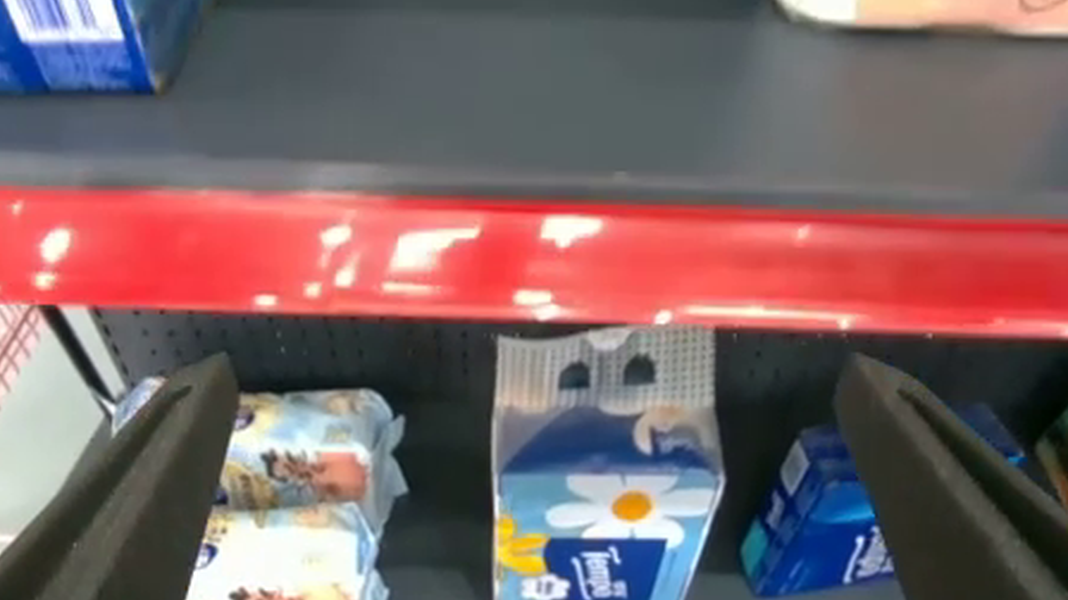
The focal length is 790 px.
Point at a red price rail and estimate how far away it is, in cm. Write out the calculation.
Location: (499, 244)
Opposite edges: (472, 317), (476, 203)
Span in pixels = sqrt((476 - 472)^2 + (317 - 203)^2) = 114 px
Real span ≈ 3.7 cm
Distance from the camera = focal length * real span / span in pixels = 790 * 3.7 / 114 = 25.6 cm
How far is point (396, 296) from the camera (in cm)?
25.5
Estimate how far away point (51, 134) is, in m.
0.28
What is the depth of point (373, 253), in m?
0.25
